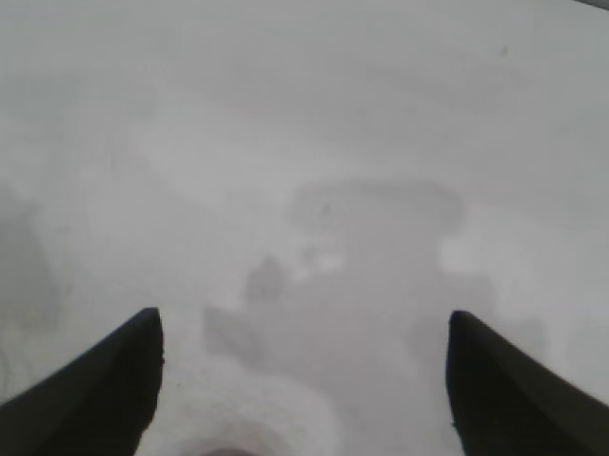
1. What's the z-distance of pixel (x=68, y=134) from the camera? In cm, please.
Maybe 26.4 cm.
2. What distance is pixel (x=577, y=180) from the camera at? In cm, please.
Depth: 22.3 cm.
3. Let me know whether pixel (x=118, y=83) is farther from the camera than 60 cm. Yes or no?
No
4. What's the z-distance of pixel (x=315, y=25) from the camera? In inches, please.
Roughly 9.8 in from the viewpoint.
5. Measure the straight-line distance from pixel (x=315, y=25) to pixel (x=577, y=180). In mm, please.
Somewhere around 145 mm.
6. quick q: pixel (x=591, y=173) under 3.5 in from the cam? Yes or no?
No
